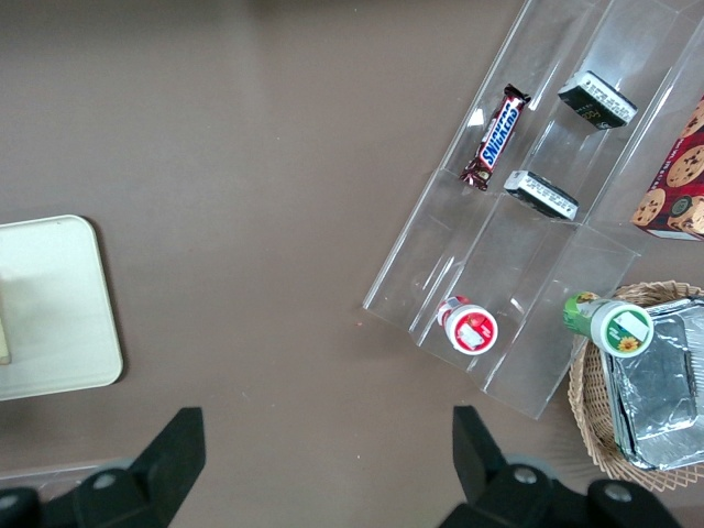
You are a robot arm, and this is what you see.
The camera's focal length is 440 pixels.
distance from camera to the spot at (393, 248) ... 62 cm
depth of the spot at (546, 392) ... 54 cm
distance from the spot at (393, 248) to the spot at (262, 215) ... 19 cm
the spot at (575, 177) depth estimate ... 60 cm
